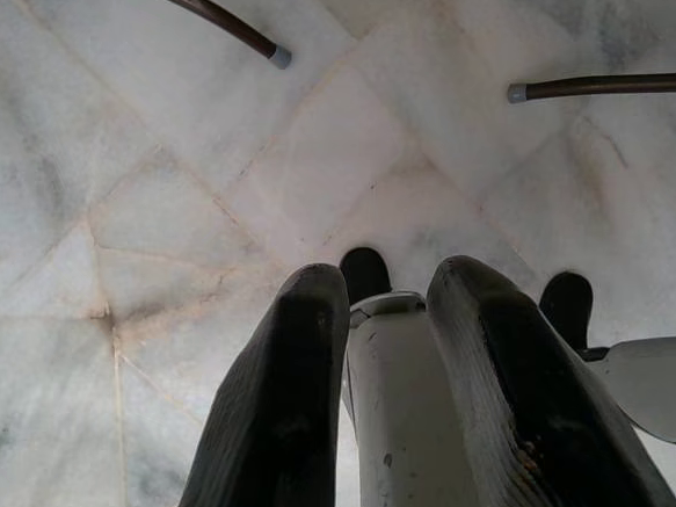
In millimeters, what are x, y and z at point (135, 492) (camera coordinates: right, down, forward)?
(-290, 341, 689)

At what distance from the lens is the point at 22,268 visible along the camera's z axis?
2.226 ft

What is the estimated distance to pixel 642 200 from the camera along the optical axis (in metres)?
0.69

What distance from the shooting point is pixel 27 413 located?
68.5 cm

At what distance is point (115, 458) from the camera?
27.05 inches

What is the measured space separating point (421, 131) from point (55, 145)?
0.52 metres

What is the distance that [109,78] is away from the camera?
0.67 meters

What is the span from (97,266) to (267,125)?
31.0cm

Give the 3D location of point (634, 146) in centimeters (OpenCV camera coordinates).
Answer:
(43.9, -15.8, 68.0)

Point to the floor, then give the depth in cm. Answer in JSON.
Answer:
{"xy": [154, 176], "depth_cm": 67.2}

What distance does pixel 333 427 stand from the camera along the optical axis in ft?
0.24

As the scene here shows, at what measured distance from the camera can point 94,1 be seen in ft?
2.19

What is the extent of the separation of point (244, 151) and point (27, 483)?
560 millimetres

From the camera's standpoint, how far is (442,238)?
2.214 feet

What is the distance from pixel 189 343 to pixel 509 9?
66.3 cm
